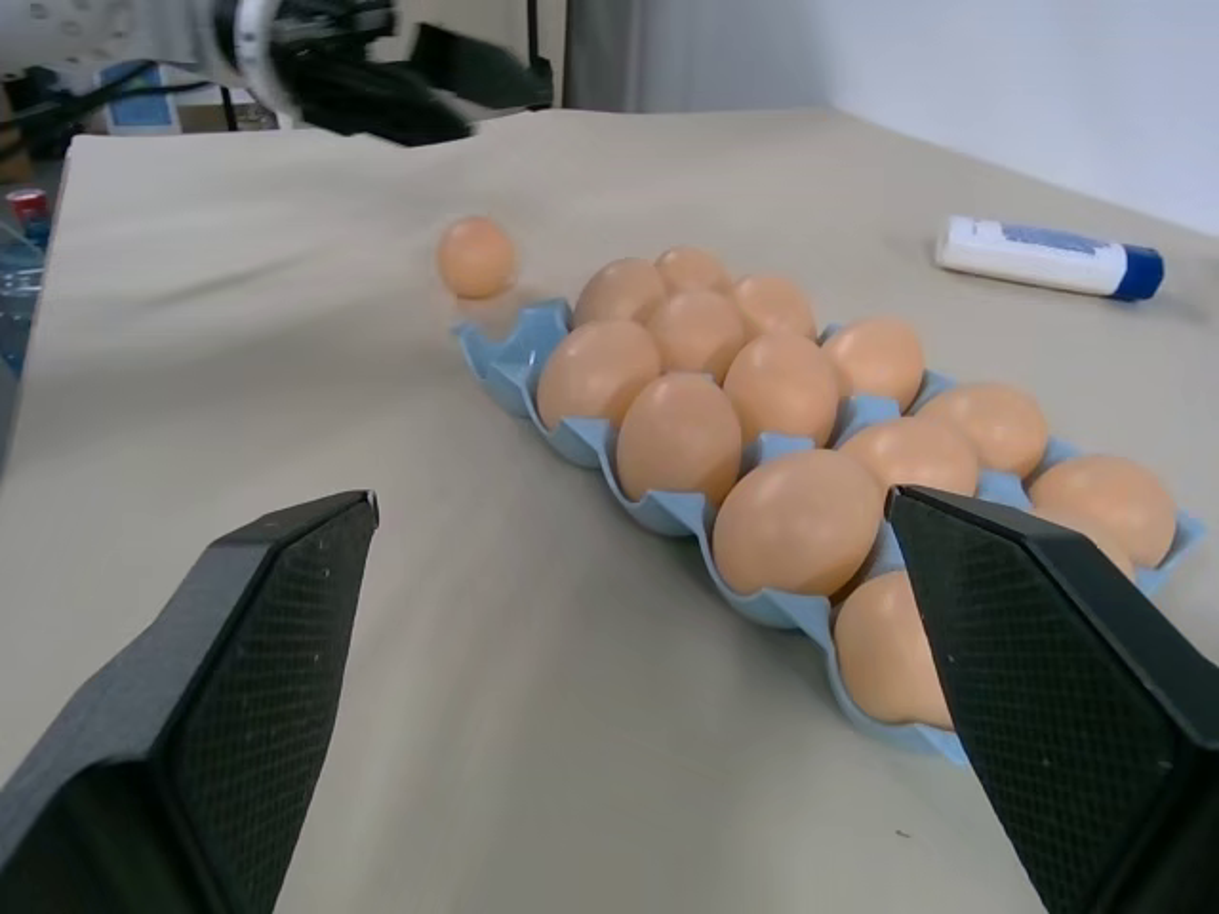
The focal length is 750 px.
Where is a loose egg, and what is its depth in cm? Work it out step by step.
Pixel: (477, 256)
Edge pixels: (477, 218), (477, 301)
Apparent span = 301 - 218 = 83 px
Physical span ≈ 4.4 cm
Distance from the camera = focal length × physical span / apparent span = 750 × 4.4 / 83 = 39.8 cm
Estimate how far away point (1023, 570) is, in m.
0.073
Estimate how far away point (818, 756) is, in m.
0.197
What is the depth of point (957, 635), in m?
0.086
